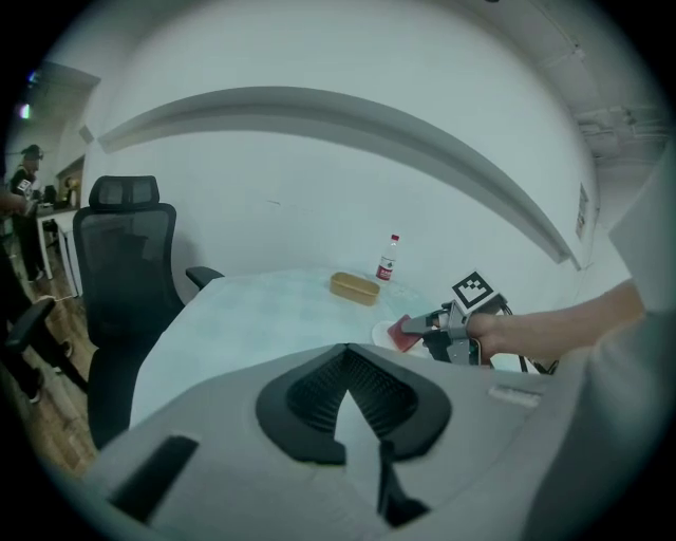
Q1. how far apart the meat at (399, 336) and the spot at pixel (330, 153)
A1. About 79.6 cm

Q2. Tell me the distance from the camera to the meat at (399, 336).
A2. About 31.8 cm

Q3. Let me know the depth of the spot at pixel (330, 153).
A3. About 66.2 cm

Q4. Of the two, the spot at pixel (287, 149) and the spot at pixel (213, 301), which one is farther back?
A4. The spot at pixel (287, 149)

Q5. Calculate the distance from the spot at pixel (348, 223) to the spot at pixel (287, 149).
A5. About 47.5 cm

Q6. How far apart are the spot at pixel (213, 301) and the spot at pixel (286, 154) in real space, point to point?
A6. About 72.1 cm

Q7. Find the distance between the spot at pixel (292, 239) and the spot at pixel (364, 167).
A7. About 50.3 cm

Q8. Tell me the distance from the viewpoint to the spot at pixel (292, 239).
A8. About 77.7 cm

